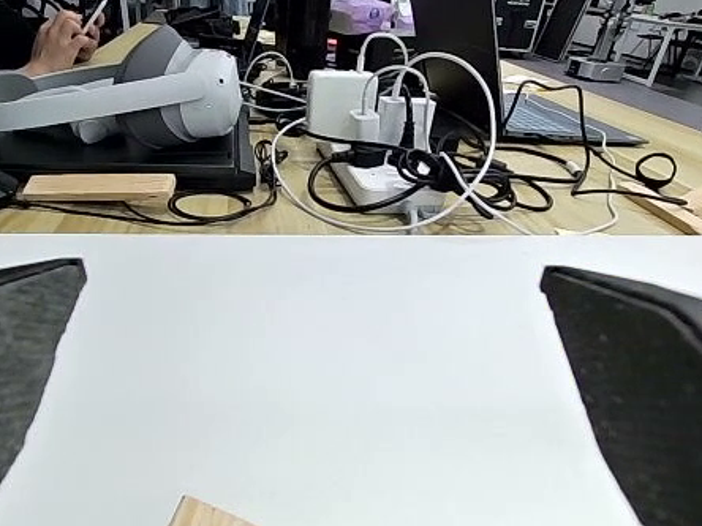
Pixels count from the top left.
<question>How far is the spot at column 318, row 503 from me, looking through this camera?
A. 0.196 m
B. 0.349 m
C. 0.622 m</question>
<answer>A</answer>
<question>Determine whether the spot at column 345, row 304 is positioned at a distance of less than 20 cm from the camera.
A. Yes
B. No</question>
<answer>B</answer>
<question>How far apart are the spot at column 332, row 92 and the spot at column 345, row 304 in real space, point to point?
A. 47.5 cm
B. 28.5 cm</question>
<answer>B</answer>
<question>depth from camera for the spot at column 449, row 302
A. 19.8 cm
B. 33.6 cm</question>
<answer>B</answer>
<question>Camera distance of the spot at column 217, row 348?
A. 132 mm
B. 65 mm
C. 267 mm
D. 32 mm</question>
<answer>C</answer>
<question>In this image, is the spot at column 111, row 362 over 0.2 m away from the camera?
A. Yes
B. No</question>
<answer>A</answer>
